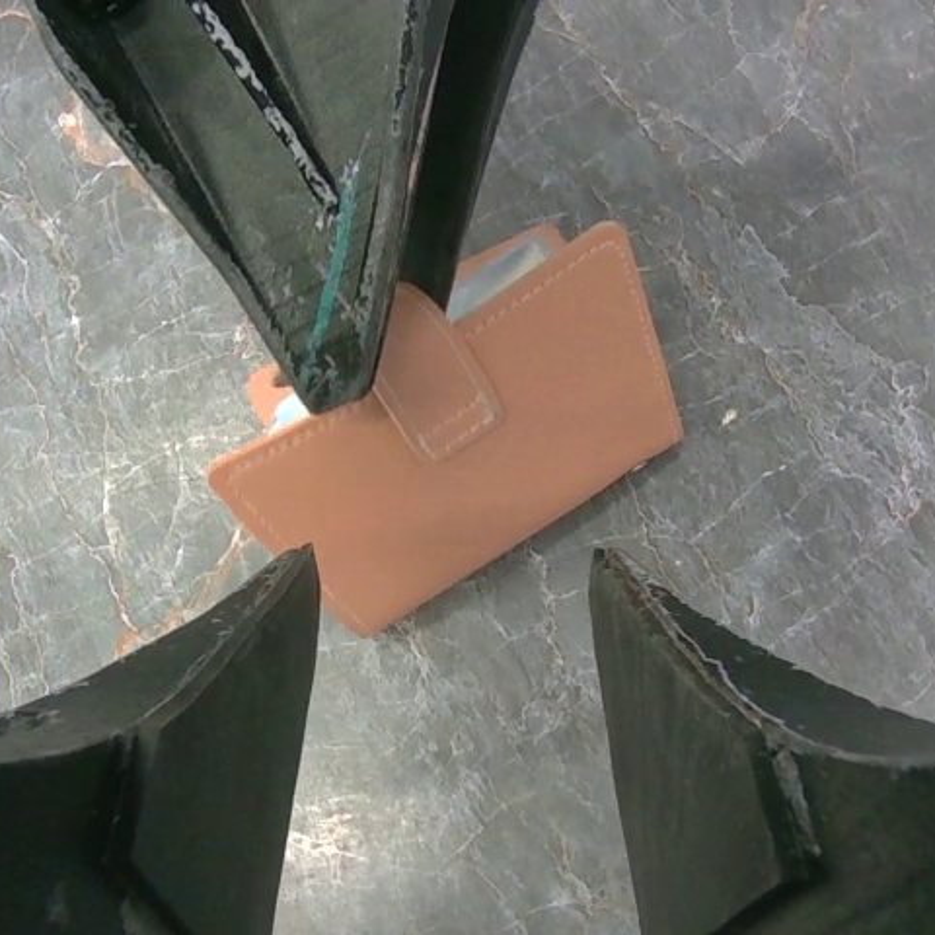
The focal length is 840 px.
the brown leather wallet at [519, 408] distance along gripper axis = 5.5 cm
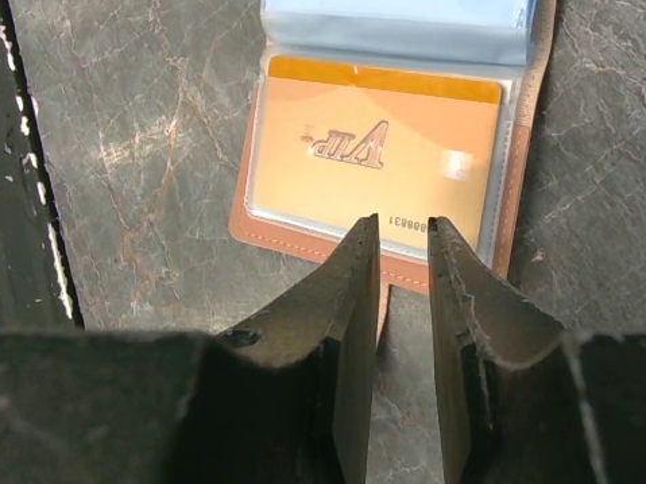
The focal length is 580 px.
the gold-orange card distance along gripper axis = 4.4 cm
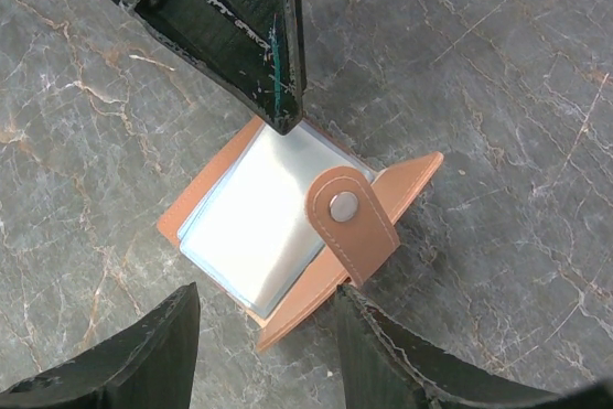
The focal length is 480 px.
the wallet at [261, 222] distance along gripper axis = 8.4 cm
